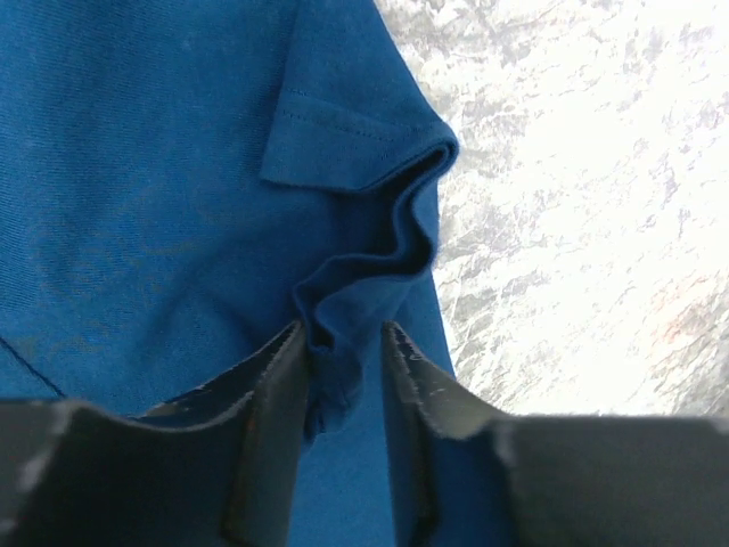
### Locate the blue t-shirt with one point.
(137,194)

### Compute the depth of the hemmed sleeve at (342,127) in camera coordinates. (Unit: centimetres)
14.0 cm.

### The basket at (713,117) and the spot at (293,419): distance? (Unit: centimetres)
No basket visible.

